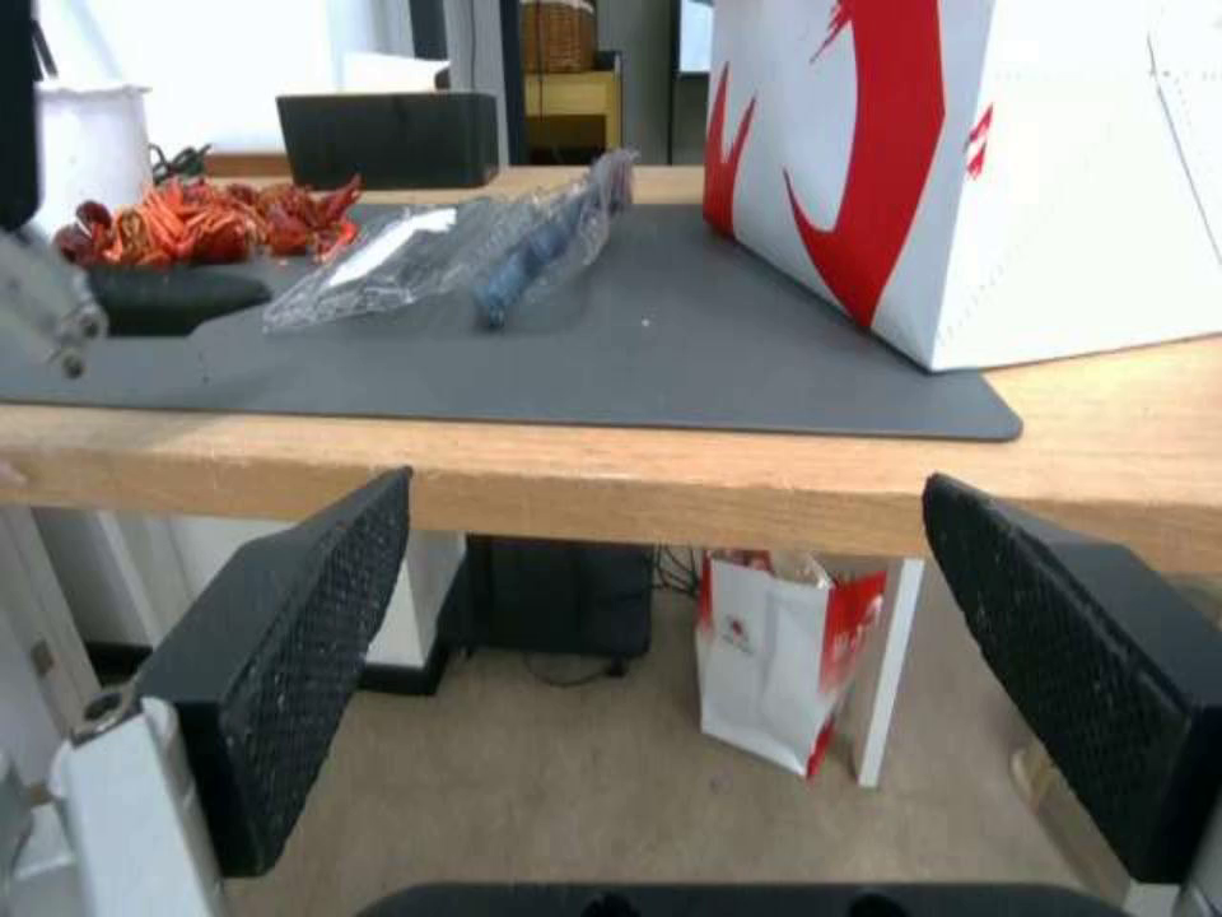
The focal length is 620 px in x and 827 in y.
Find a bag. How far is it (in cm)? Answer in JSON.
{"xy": [778, 641], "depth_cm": 102.9}
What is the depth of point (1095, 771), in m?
0.080
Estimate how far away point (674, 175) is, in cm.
72.0
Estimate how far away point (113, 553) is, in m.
1.195
